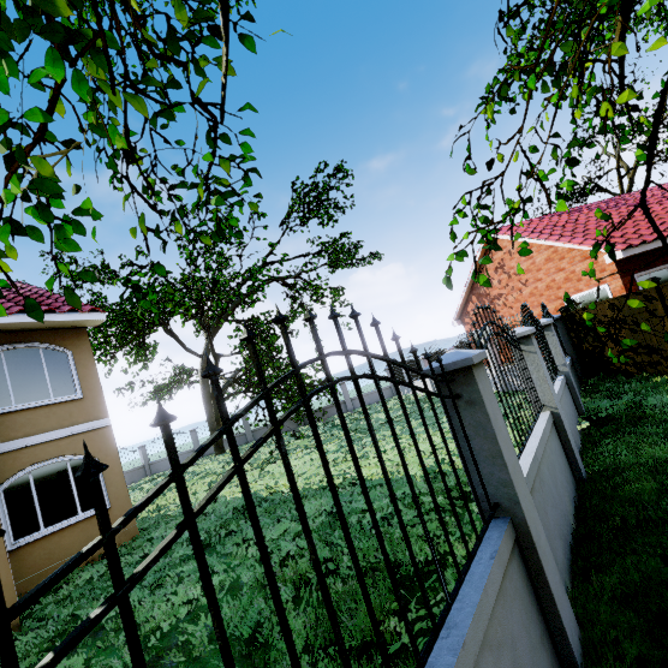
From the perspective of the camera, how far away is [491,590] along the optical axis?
7.79 ft

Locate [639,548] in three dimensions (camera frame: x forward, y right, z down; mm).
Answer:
(4096, 3174, 2244)

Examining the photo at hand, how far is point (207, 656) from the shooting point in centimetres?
391

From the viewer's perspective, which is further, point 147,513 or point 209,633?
point 147,513

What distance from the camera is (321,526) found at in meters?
6.57

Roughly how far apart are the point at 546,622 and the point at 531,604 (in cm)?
31

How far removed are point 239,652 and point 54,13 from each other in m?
5.63

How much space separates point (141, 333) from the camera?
2396cm

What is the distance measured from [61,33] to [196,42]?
4.02 ft

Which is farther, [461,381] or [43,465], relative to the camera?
[43,465]

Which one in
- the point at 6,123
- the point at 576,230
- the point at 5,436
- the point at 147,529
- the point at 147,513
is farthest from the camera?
the point at 576,230

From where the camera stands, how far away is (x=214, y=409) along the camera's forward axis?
24.6m

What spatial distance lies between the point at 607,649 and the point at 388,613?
181 cm

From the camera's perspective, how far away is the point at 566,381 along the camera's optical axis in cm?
926

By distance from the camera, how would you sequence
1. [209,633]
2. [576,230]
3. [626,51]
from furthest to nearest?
[576,230]
[209,633]
[626,51]

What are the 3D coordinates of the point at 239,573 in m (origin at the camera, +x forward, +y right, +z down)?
(5.80, -1.49, 3.76)

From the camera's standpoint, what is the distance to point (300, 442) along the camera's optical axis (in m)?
19.9

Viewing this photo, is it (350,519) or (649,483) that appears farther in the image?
(350,519)

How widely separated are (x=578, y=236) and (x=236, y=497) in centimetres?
1499

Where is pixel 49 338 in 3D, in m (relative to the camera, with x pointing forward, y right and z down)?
(9.87, -7.60, 0.12)

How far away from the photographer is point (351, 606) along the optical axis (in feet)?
12.4

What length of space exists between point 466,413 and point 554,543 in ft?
6.50

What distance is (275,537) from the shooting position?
22.6 feet
